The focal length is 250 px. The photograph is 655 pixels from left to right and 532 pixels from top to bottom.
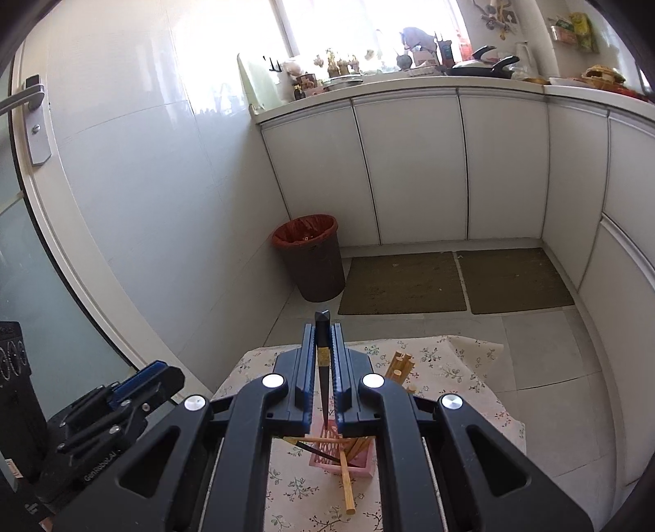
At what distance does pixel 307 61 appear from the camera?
44.43 inches

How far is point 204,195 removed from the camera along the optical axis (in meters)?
0.676

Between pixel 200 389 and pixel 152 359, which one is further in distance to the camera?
pixel 200 389

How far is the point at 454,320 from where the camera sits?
0.792m

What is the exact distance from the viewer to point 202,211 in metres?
0.668

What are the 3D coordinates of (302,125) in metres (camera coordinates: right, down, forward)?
(-0.081, -0.579, 0.882)

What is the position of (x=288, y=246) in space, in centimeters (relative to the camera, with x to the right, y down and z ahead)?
(-12.5, -8.7, 89.7)

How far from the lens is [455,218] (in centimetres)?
95.6

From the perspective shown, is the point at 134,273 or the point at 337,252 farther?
the point at 337,252

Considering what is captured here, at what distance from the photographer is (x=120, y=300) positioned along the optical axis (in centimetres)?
32.7

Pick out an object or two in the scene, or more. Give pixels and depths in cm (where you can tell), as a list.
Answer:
- black chopstick (322, 364)
- bin (313, 262): 94.1 cm

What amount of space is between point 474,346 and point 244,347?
71.4cm

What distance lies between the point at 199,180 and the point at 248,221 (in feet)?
0.865

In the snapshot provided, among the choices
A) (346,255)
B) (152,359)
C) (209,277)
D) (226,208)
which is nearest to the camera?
(152,359)

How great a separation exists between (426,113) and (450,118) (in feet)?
0.312

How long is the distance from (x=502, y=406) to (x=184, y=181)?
0.895 metres

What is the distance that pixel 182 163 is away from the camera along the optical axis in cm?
58.4

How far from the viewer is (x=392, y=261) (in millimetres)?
1154
